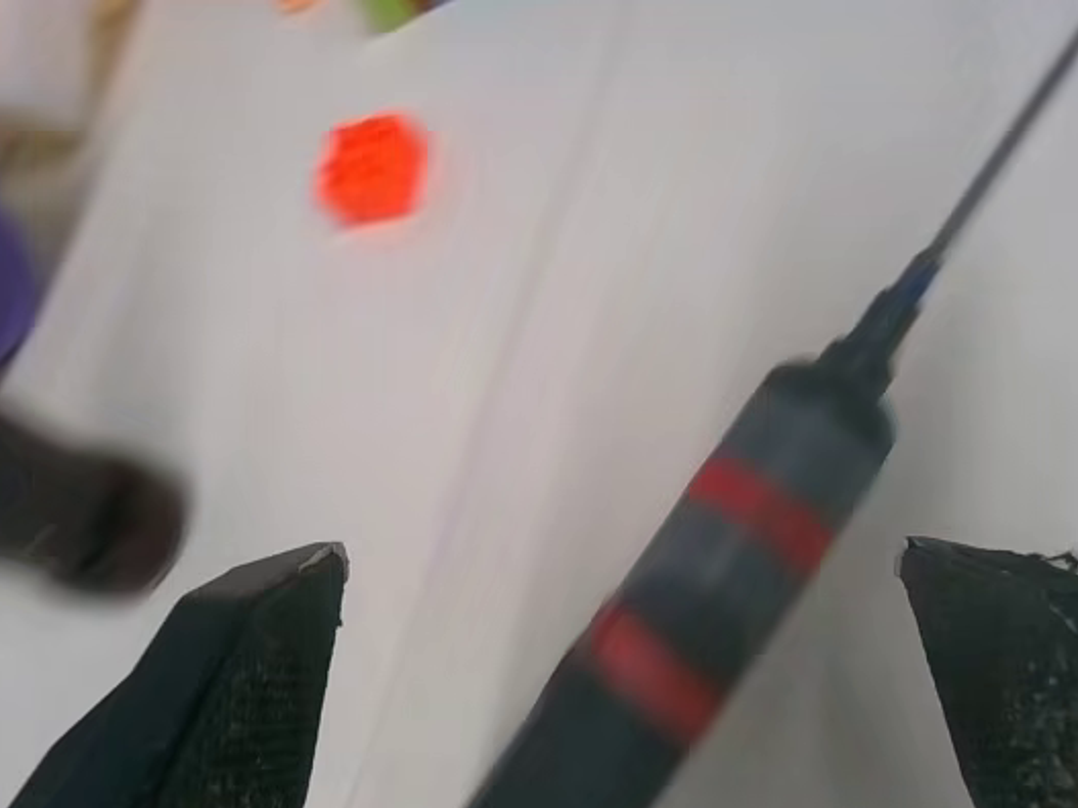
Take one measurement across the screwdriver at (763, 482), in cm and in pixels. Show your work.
Physical span ≈ 2.8 cm
Edge pixels: (717, 450), (836, 534)
Apparent span = sqrt((836 - 717)^2 + (534 - 450)^2) = 146 px
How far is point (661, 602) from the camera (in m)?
0.15
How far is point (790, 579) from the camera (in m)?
0.15
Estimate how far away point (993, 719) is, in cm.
8.1
